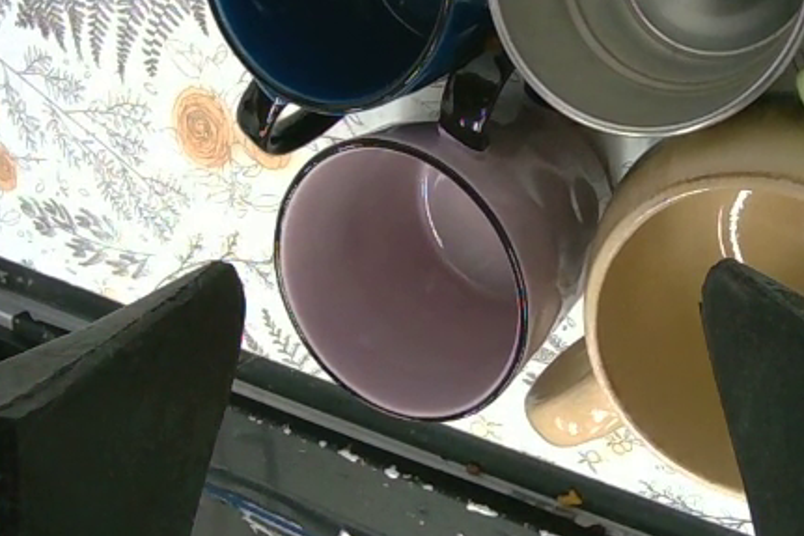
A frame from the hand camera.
Sweeping your eyes across this photo in one direction, from which side, left or right, should you start so that the tan mug located at x=666, y=318 is seen before the mauve mug located at x=424, y=281? right
Relative to the gripper in the camera image, which side does the tan mug located at x=666, y=318 occupy, right or left? right
